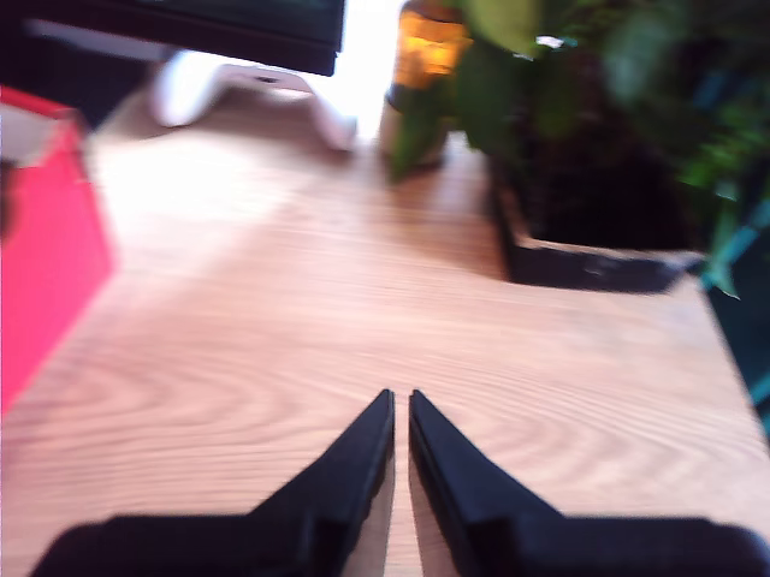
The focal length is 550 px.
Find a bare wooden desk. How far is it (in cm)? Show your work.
Pixel: (301, 325)
Edges: (69, 335), (719, 333)
Span in the image = sqrt((719 - 69)**2 + (335 - 333)**2) = 650 px
Real span ~ 39.8 cm
Depth = focal length * real span / span in the image = 550 * 39.8 / 650 = 33.7 cm
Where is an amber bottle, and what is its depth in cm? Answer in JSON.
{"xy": [433, 42], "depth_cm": 35.9}
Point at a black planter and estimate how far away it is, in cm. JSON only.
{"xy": [588, 259], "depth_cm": 34.3}
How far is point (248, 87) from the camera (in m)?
0.481
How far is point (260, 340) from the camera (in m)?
0.315
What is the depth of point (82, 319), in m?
0.310
